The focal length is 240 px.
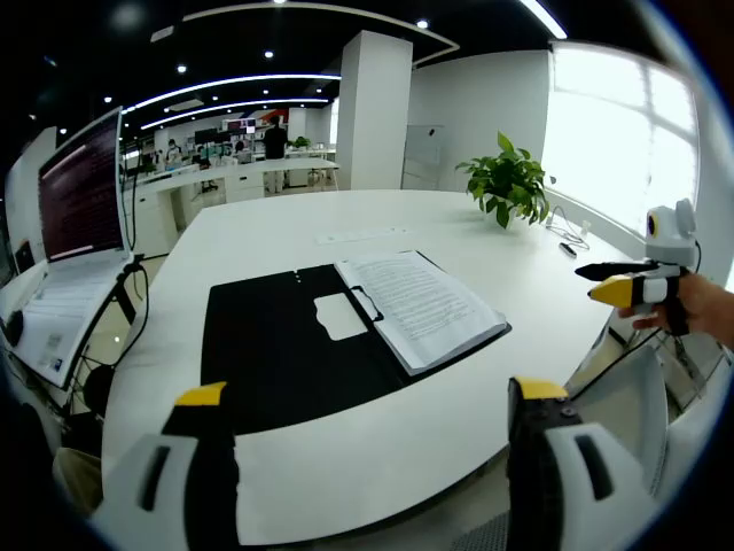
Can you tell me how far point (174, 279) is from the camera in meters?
0.42

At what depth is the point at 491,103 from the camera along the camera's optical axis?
2107 millimetres

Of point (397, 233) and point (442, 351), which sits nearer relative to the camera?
point (442, 351)

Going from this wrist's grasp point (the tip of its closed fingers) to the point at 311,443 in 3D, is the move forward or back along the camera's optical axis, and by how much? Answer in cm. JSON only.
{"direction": "forward", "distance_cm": 8.7}

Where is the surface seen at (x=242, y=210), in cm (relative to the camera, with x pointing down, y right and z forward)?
(-26.0, -51.4, 85.6)

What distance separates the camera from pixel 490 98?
2085 mm

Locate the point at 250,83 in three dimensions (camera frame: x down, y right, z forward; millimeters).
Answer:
(-4583, -2846, 3858)

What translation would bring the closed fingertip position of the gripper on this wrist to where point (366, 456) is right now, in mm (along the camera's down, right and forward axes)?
(127, -7, 81)

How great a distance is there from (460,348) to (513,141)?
108.42 inches

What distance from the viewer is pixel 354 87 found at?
7.327 ft

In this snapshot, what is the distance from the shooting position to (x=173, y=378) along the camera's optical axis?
0.23 meters

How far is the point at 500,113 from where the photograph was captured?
2.04 meters

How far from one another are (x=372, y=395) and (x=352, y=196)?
96.8cm

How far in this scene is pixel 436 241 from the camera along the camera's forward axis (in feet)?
2.22

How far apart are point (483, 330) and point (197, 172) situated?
342.9 centimetres

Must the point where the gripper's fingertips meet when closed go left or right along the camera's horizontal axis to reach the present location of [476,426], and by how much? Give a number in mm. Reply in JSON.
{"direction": "right", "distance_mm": 122}

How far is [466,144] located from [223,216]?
2.96 metres

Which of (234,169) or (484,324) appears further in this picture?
(234,169)

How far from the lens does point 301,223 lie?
73.7 cm

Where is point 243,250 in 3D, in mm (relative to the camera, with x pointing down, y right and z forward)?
(-62, -323, 558)

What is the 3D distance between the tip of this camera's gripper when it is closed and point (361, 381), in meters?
0.18

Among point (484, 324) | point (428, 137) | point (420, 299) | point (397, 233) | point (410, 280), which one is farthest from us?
point (428, 137)

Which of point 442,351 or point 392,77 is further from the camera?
point 392,77

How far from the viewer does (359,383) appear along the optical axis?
10.92 inches

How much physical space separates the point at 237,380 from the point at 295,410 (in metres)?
0.09

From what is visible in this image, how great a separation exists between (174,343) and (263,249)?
337 millimetres

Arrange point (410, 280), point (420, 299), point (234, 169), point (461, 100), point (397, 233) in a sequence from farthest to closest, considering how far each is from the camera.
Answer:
1. point (461, 100)
2. point (234, 169)
3. point (397, 233)
4. point (410, 280)
5. point (420, 299)
